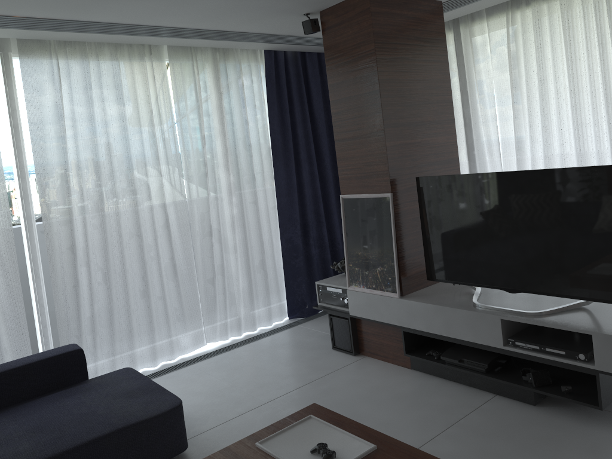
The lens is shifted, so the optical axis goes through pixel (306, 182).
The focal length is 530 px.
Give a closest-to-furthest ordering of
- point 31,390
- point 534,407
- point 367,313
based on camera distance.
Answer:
point 534,407, point 31,390, point 367,313

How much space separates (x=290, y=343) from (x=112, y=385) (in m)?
1.62

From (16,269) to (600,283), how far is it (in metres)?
3.63

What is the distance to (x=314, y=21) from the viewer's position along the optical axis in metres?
3.87

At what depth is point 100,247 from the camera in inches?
156

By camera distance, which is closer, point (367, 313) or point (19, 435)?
point (19, 435)

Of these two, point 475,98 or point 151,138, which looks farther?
point 475,98

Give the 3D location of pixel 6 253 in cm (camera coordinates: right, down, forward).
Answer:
(-205, 49, 362)

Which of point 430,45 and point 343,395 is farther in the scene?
point 430,45

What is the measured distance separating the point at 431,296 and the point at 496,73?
210cm

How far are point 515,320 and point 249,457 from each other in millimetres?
1595

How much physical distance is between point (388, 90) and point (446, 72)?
0.68 meters

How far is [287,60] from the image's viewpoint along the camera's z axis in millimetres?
5113

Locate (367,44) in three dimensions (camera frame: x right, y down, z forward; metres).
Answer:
(0.41, -0.92, 3.53)

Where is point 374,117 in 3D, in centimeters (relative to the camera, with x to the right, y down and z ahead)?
(46, -44, 355)

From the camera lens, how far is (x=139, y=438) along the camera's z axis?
8.66 ft

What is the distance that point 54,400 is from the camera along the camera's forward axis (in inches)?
116

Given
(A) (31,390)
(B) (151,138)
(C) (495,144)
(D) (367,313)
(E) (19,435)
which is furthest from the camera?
(C) (495,144)

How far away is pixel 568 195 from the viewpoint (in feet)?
9.08

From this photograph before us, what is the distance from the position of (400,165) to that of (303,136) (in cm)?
179

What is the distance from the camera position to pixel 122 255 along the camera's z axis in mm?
4045

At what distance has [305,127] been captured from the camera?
521 cm

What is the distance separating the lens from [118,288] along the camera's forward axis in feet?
13.3
